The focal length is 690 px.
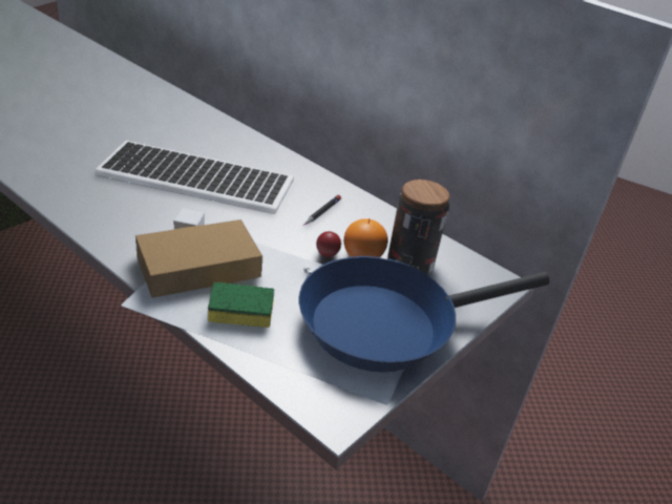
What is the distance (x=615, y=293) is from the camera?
2592 millimetres

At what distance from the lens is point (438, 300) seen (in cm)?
108.9

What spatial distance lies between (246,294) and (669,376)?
1.755 metres

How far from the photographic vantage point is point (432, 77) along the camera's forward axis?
1393 millimetres

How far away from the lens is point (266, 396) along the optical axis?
0.933 m

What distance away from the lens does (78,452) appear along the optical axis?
177.4 centimetres

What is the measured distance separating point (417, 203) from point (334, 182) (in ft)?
1.118

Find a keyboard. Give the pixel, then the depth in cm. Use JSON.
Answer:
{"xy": [196, 176], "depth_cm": 133.2}

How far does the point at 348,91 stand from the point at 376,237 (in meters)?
0.526

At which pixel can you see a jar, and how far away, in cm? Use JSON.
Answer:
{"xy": [419, 224], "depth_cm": 111.5}

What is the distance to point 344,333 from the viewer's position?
1.043 metres

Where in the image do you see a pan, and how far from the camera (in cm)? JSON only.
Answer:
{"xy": [387, 311], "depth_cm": 109.6}

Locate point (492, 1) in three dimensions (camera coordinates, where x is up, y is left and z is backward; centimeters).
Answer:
(45.0, -28.2, -124.4)

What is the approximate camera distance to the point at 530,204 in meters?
1.354

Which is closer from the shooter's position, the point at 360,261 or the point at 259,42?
the point at 360,261

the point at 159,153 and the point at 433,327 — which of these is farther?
the point at 159,153

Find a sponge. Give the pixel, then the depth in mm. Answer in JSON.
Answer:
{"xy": [240, 305], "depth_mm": 1029}

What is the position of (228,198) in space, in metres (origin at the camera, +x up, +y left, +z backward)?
(0.099, 0.200, -1.288)

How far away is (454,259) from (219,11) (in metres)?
0.942

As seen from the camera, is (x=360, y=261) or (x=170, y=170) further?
(x=170, y=170)

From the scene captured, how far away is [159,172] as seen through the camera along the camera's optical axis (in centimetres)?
132.6
